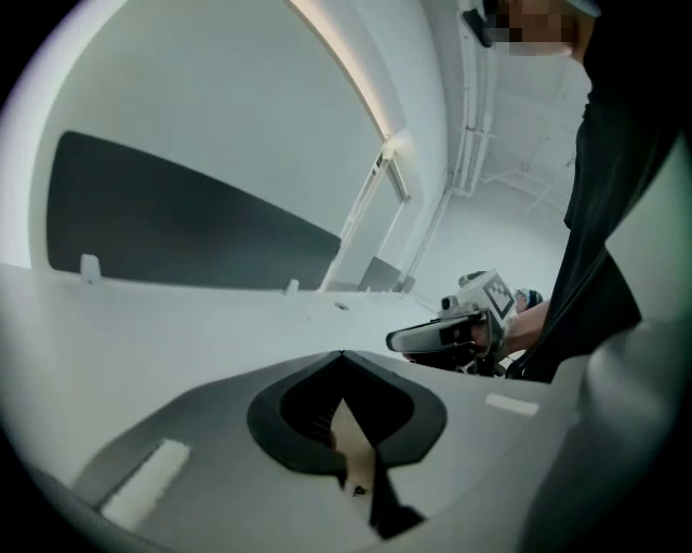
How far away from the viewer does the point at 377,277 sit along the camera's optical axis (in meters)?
1.096

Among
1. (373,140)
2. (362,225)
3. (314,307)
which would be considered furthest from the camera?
(362,225)

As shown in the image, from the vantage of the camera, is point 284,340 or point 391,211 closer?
point 284,340

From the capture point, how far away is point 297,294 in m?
0.551

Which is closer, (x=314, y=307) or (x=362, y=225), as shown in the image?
(x=314, y=307)

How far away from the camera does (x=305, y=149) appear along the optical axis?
0.501 meters

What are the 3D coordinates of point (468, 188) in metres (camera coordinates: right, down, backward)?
(1.832, -1.247, -1.887)

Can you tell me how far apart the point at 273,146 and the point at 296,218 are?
0.884ft

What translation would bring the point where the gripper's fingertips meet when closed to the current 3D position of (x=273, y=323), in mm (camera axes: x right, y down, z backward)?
(-172, 64, -243)

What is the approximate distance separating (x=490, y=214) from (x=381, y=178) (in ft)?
6.705

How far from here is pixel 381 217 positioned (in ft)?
3.629

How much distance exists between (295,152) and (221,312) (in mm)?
550

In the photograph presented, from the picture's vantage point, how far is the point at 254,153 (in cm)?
39.1

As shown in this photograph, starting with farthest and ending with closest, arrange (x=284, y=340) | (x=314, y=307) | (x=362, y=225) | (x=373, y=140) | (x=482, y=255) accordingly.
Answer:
(x=482, y=255) > (x=362, y=225) > (x=373, y=140) > (x=314, y=307) > (x=284, y=340)

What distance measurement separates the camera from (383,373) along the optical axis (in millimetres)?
73

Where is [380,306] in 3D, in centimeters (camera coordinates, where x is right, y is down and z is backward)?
(19.8, 18.0, -86.5)

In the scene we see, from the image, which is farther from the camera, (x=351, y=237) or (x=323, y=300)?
(x=351, y=237)

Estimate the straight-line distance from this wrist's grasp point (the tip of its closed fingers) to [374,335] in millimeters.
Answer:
454

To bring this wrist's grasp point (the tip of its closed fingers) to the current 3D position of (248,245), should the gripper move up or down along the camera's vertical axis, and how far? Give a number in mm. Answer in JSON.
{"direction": "up", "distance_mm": 121}

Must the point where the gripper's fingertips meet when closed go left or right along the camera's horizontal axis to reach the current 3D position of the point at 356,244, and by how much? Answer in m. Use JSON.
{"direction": "right", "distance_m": 0.073}

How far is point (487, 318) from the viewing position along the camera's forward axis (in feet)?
0.543

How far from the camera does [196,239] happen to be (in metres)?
0.265

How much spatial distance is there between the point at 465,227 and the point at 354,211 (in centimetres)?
195.8

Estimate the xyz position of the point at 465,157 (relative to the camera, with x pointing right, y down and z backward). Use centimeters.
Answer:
(157.7, -151.0, -155.2)

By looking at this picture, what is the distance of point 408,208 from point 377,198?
495 millimetres

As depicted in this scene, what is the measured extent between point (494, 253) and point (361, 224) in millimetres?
2076

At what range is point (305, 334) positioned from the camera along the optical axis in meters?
0.375
